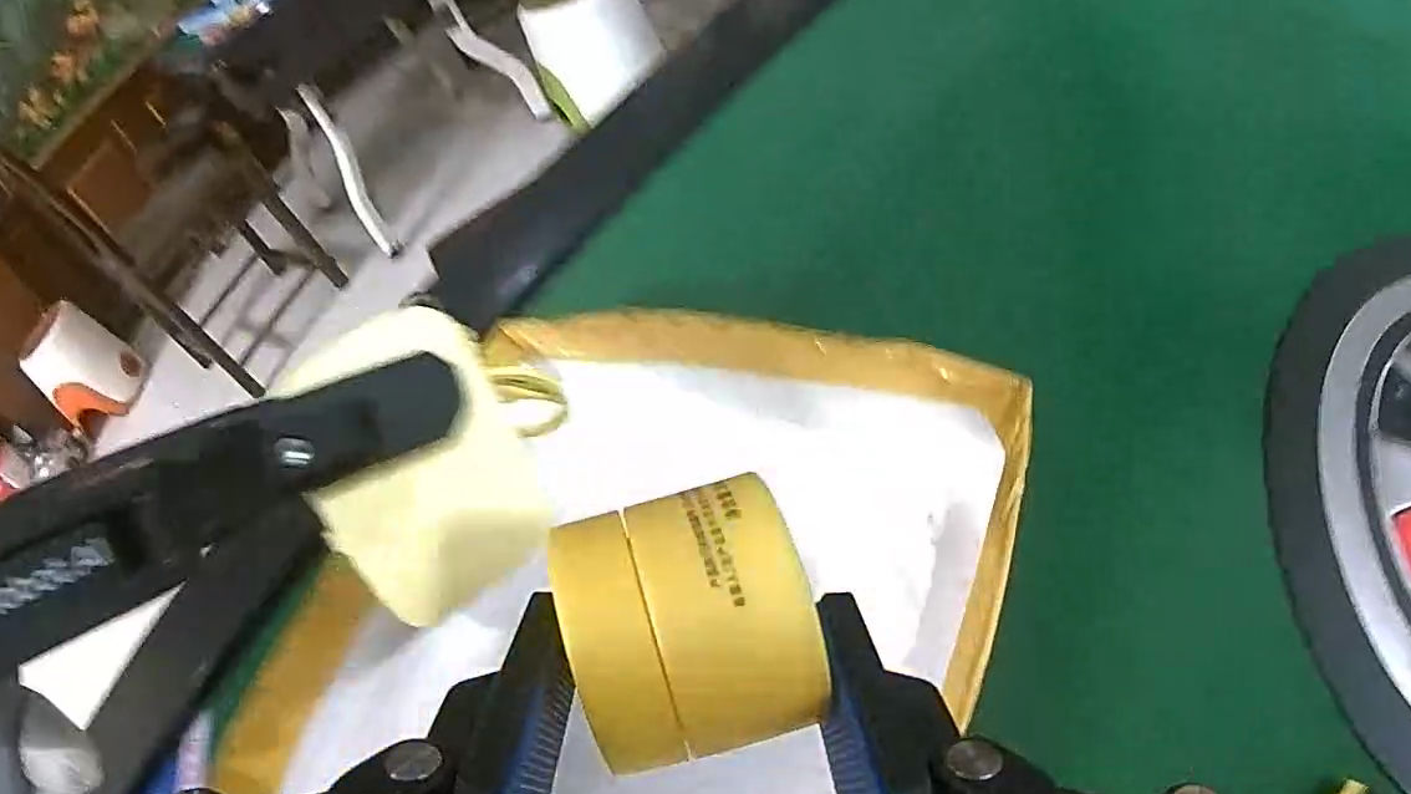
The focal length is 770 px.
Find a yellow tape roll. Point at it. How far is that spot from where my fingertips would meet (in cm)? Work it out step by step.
Where the fingertips would meet: pixel (697, 622), depth: about 12.9 cm
Yellow tape roll: pixel (689, 617), depth: about 10.3 cm
Forward = object depth - fingertip depth = 10.3 - 12.9 = -2.6 cm
Right of the fingertips: about -0.1 cm
Down from the fingertips: about -0.8 cm
Straight-line distance = sqrt(forward^2 + right^2 + down^2) = sqrt((-2.6)^2 + (-0.1)^2 + (-0.8)^2) = 2.7 cm
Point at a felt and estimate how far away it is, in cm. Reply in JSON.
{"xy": [1131, 169], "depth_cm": 26.4}
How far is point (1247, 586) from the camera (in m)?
0.17
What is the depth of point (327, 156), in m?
2.17
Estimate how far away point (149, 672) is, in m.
0.27
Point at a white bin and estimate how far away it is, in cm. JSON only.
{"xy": [592, 39], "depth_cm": 151.8}
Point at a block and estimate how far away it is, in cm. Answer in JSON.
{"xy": [437, 493], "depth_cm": 14.9}
